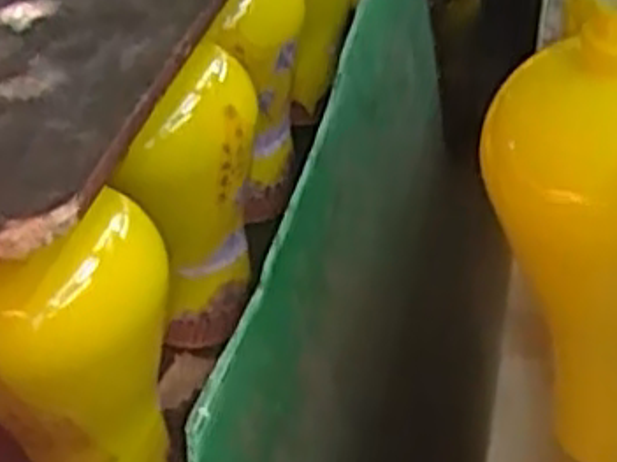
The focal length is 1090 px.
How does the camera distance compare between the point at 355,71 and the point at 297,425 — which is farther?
the point at 355,71

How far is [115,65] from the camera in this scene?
0.448 m

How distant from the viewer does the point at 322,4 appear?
76.8cm

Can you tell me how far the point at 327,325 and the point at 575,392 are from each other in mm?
217

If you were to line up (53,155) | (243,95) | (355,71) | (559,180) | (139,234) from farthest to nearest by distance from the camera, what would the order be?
(355,71) > (243,95) > (139,234) > (53,155) > (559,180)

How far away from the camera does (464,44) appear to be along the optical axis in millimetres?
1535

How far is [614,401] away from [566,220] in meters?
0.093

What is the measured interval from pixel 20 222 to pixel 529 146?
0.579ft

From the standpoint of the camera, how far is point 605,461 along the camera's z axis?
44.5 centimetres

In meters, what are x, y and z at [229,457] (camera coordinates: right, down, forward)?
(-0.036, 0.103, 0.495)

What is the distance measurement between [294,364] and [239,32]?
205 mm

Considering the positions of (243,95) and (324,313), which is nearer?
(243,95)

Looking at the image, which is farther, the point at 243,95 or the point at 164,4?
the point at 243,95

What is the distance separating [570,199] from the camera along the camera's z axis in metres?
0.367

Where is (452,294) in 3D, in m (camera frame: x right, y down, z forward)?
(0.117, 0.051, 0.875)

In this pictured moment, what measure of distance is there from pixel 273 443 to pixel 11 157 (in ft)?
0.700

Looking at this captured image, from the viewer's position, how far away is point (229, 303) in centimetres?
63.4

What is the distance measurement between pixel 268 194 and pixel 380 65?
13.6 centimetres

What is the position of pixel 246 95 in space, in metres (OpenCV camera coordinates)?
(-0.032, -0.070, 0.567)

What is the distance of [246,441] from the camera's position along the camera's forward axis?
1.695 feet

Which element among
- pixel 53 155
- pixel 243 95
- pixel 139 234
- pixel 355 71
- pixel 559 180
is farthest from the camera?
pixel 355 71

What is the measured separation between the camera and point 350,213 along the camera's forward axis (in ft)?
2.658

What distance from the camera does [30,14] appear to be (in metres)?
0.487
